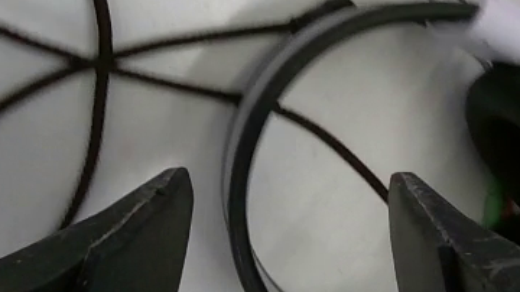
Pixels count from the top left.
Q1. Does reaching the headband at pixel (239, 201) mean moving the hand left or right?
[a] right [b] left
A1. [b]

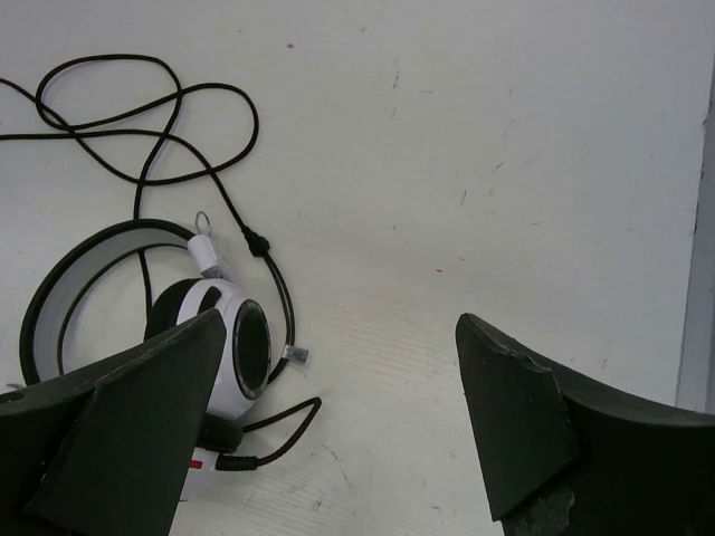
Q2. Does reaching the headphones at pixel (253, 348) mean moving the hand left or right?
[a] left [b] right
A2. [a]

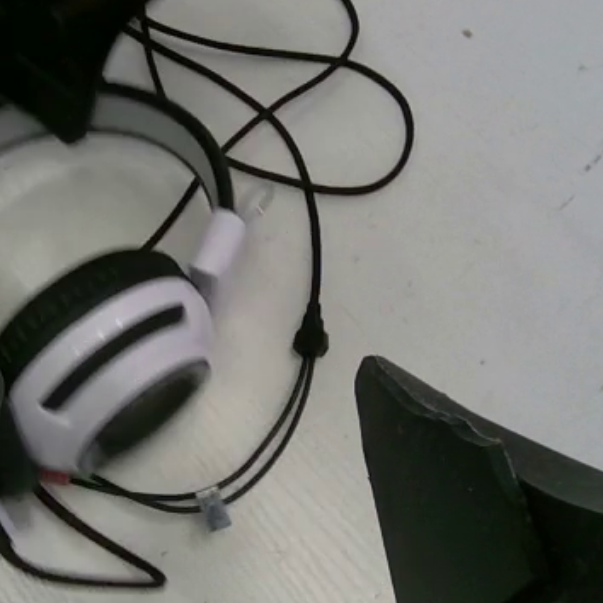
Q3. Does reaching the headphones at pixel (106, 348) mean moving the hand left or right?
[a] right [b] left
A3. [b]

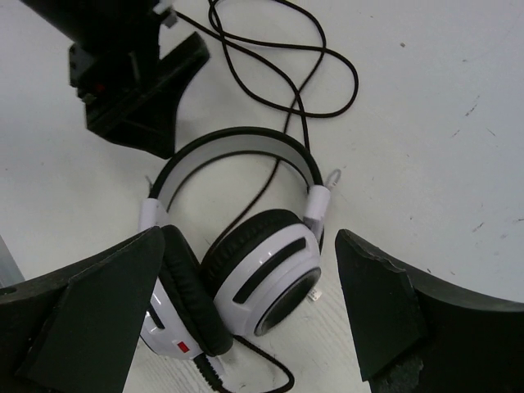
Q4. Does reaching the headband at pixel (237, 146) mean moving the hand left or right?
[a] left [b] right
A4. [a]

